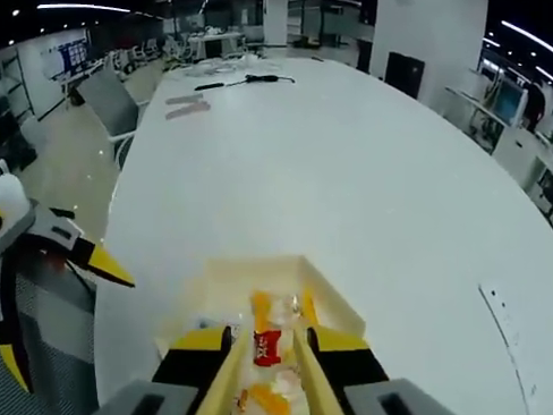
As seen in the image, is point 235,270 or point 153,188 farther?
point 153,188

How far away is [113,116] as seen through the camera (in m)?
1.03

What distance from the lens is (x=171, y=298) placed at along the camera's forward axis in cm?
26.5

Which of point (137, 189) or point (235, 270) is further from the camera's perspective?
point (137, 189)

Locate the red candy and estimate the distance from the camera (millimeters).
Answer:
(266, 346), 217 millimeters

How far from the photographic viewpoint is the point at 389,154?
0.53 metres

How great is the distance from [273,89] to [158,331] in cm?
86.3

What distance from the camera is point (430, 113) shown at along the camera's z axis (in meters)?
0.83

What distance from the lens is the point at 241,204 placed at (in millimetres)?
385

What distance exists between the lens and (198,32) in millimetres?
4434

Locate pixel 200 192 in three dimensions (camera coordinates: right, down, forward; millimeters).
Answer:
(-134, -28, 406)

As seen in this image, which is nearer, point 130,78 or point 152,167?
point 152,167

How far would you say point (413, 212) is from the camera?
390 mm

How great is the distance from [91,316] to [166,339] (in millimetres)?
162

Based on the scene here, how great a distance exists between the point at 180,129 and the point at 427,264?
63.5cm

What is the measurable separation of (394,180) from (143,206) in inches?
19.27

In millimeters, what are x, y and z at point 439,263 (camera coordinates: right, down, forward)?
(262, 85, 311)

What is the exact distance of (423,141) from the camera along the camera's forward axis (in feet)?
2.00
